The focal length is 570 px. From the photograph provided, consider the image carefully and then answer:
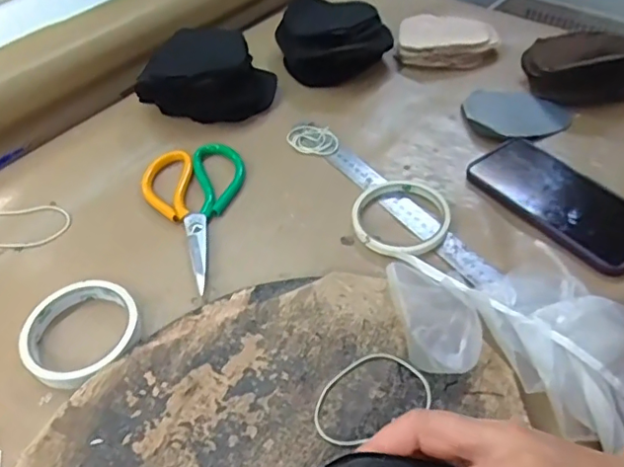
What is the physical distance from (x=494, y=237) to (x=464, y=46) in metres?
0.26

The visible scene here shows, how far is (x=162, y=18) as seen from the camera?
2.233 ft

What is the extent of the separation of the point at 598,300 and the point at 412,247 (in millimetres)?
148

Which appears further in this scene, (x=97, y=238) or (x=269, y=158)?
(x=269, y=158)

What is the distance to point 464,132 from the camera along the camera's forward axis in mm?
585

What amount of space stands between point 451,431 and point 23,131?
1.809ft

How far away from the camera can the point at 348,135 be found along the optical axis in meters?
0.58

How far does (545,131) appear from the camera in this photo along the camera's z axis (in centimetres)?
57.3

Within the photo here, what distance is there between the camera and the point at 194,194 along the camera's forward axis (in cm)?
54.7

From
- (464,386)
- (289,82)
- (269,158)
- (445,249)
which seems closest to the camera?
(464,386)

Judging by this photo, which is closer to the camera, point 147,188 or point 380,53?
point 147,188

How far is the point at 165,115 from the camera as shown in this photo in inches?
23.75

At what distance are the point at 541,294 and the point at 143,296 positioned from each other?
32.7cm

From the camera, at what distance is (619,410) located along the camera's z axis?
1.235ft

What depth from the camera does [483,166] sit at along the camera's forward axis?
1.794 ft

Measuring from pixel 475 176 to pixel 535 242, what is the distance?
8.7cm

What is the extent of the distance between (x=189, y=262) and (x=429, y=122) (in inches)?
11.73

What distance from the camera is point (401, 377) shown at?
1.317ft

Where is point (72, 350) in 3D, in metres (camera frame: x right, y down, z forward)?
(-0.187, 0.091, 0.444)

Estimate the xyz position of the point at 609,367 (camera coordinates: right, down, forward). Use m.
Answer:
(0.206, 0.093, 0.392)

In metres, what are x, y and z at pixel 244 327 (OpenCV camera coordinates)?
(-0.052, 0.072, 0.436)

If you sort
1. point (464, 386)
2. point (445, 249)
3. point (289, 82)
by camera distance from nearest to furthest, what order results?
point (464, 386), point (445, 249), point (289, 82)

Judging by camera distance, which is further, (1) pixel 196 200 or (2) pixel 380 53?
(2) pixel 380 53
